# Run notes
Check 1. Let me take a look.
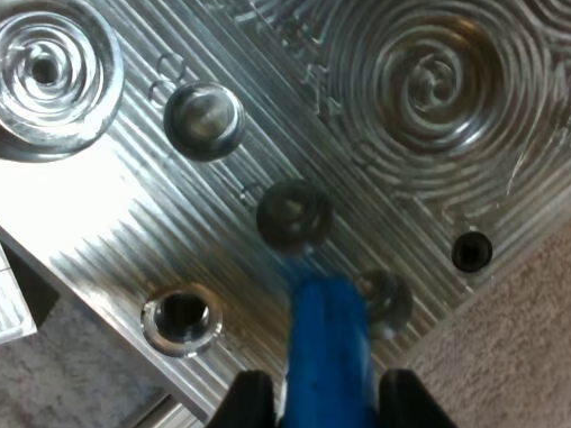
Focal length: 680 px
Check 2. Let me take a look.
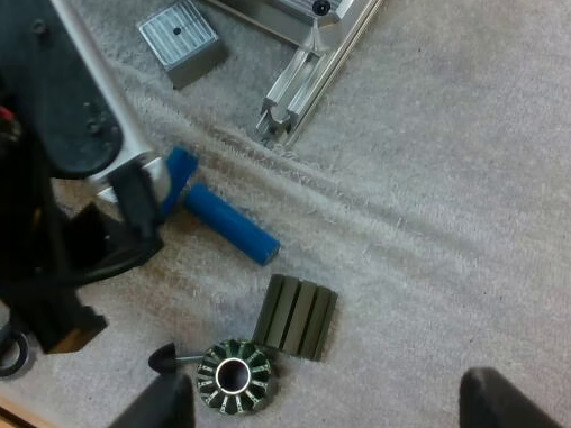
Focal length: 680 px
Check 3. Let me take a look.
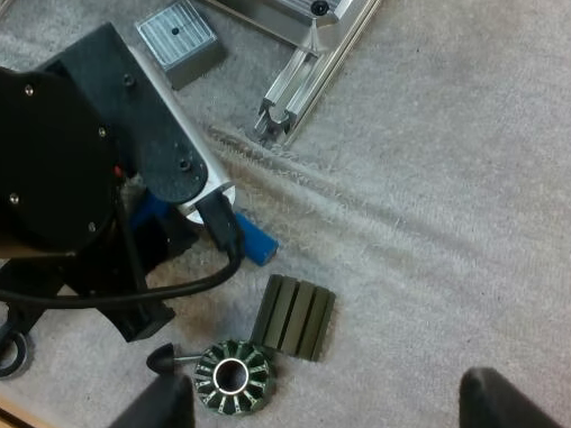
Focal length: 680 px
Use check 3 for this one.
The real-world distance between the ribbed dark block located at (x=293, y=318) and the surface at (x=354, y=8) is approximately 0.189 metres.
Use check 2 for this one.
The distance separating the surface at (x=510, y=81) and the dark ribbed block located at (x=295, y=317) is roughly 0.205 metres.
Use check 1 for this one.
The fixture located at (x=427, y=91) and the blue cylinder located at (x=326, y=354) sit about 0.077 metres from each other.
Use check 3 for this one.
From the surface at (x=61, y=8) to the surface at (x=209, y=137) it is 0.148 metres.
